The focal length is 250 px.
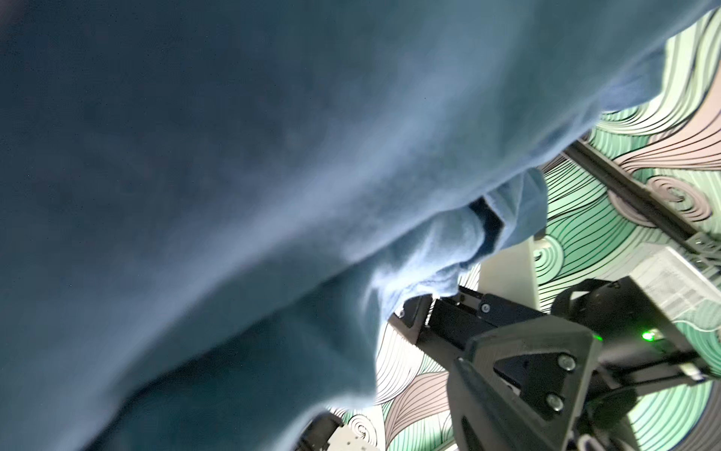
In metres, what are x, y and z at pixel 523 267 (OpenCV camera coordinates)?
(0.140, 0.031, 0.211)

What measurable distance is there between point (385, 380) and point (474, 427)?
0.815 metres

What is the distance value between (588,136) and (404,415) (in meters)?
0.833

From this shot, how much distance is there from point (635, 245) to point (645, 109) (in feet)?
0.967

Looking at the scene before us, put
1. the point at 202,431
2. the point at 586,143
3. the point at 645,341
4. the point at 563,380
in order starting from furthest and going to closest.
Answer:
the point at 586,143 → the point at 645,341 → the point at 563,380 → the point at 202,431

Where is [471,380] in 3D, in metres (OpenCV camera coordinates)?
(0.037, 0.046, 0.081)

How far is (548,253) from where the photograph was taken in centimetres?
61.7

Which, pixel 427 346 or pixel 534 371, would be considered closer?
pixel 534 371

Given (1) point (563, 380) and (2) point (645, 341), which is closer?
(1) point (563, 380)

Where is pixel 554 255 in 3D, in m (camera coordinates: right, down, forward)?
(0.480, 0.061, 0.611)

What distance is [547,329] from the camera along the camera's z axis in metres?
0.153

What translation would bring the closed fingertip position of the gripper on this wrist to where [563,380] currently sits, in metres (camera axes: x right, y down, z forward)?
(0.124, 0.035, 0.056)

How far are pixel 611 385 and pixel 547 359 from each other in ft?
0.409

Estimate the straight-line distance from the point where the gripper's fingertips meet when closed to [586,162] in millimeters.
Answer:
719

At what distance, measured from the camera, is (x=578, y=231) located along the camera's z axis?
59.0cm

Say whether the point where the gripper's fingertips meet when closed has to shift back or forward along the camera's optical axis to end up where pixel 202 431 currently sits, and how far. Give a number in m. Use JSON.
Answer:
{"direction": "back", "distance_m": 0.032}

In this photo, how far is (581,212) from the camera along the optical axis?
0.586 meters

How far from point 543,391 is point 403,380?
2.309 feet

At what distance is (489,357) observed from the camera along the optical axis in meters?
0.145

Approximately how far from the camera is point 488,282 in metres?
0.228

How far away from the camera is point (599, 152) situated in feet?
1.789

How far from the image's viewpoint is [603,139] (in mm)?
512

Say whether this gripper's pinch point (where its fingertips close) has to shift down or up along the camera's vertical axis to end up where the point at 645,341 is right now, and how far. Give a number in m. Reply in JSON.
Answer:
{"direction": "down", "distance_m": 0.029}

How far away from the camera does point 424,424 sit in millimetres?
748

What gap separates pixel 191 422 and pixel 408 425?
89.1 cm

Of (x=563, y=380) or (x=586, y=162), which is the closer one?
(x=563, y=380)

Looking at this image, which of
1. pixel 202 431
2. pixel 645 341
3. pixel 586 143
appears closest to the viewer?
pixel 202 431
